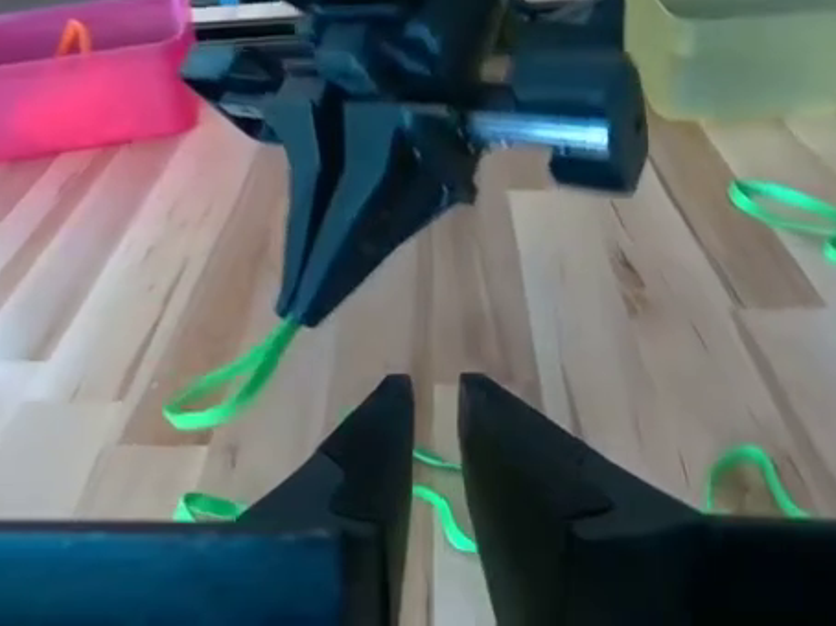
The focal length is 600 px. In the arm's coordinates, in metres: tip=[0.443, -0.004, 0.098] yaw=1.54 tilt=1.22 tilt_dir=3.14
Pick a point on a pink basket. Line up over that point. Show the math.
Pink basket: at (21, 102)
Going straight down, the gripper lands: below the picture
Error right in the picture ~ -0.257 m
Error up in the picture ~ 0.312 m
Picture right, in the arm's axes = (cos(yaw), sin(yaw)) = (cos(1.54), sin(1.54)) = (0.031, 1.000)
Picture up, in the arm's axes = (-sin(yaw), cos(yaw)) = (-1.000, 0.031)
Move = error right * picture right + error up * picture up = -0.257 * (0.031, 1.000) + 0.312 * (-1.000, 0.031) = (-0.320, -0.247) m
Target = tip + move = (0.443, -0.004) + (-0.320, -0.247) = (0.123, -0.251) m
Length of the move = sqrt((-0.320)**2 + (-0.247)**2) = 0.404 m
Lined up before moving (within 0.02 m)? 0.404 >= 0.02, so no
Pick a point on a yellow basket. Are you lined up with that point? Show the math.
Yellow basket: at (761, 39)
Going straight down, the gripper lands: below the picture
Error right in the picture ~ 0.211 m
Error up in the picture ~ 0.297 m
Picture right, in the arm's axes = (cos(yaw), sin(yaw)) = (cos(1.54), sin(1.54)) = (0.031, 1.000)
Picture up, in the arm's axes = (-sin(yaw), cos(yaw)) = (-1.000, 0.031)
Move = error right * picture right + error up * picture up = 0.211 * (0.031, 1.000) + 0.297 * (-1.000, 0.031) = (-0.290, 0.220) m
Target = tip + move = (0.443, -0.004) + (-0.290, 0.220) = (0.153, 0.216) m
Length of the move = sqrt((-0.290)**2 + 0.220**2) = 0.364 m
Lined up (within 0.02 m)? 0.364 >= 0.02, so no
